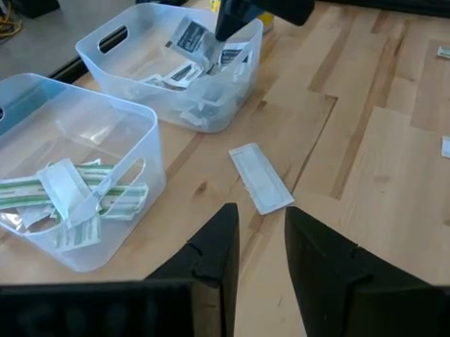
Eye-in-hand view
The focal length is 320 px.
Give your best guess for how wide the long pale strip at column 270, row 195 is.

3.4 cm

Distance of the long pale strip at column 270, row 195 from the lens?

30.6 cm

